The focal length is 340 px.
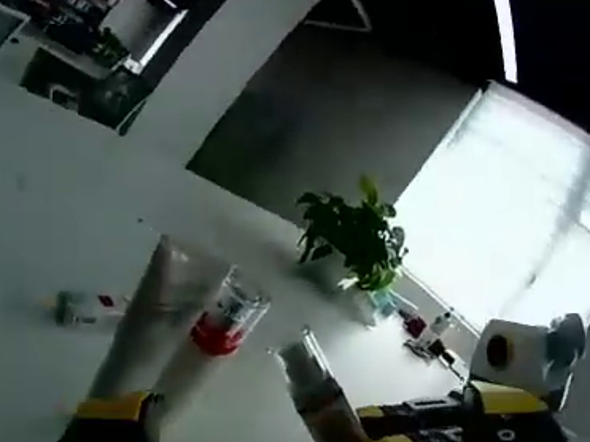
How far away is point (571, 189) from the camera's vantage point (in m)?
1.926

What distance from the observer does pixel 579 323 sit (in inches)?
6.48

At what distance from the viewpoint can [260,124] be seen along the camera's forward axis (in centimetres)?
375.7

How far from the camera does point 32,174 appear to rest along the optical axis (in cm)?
42.7

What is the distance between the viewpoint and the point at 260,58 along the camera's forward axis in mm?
3013

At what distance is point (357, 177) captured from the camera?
2929 mm

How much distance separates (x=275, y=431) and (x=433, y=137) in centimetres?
280.6

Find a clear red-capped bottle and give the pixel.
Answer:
(225,317)

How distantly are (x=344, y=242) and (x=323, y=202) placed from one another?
172mm

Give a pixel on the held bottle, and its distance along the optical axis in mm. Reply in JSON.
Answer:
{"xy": [310, 388], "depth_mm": 164}

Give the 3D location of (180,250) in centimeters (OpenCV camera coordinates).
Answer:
(-5.8, 1.4, 16.3)

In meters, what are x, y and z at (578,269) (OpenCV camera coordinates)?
(2.031, 0.322, 1.762)

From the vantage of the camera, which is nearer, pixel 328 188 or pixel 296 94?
pixel 328 188

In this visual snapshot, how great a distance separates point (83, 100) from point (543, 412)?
2.497m

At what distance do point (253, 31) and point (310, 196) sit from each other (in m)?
2.455

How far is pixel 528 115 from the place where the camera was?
7.431 ft

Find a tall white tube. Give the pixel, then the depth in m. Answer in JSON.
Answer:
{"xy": [167, 309], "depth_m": 0.173}

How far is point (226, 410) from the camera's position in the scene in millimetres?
316

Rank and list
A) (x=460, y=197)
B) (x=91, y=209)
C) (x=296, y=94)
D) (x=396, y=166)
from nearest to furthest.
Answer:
(x=91, y=209) → (x=460, y=197) → (x=396, y=166) → (x=296, y=94)

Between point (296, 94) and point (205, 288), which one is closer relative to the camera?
point (205, 288)

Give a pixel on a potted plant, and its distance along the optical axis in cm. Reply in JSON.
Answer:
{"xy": [355, 237], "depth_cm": 101.5}
